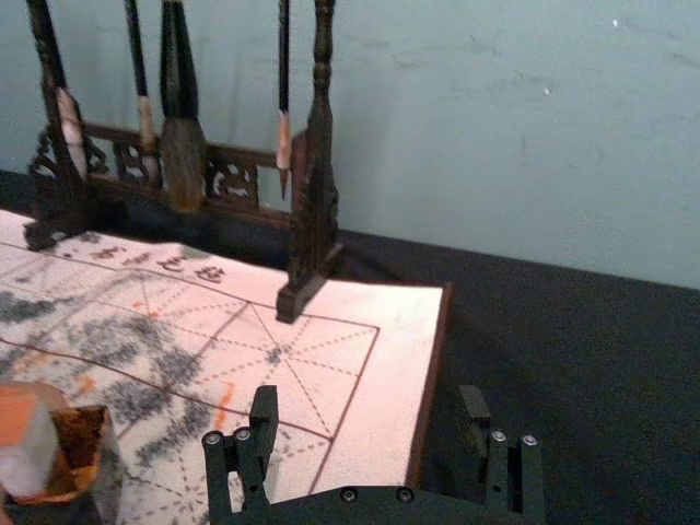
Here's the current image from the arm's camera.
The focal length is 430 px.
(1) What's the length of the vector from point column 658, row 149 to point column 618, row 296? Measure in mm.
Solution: around 123mm
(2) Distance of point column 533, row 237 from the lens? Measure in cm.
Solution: around 39.9cm
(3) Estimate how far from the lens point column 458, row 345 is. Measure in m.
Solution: around 0.290m
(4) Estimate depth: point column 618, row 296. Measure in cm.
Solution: around 35.5cm
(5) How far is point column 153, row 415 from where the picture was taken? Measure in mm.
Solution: around 224mm
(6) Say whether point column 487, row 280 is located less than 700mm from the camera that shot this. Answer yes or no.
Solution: yes
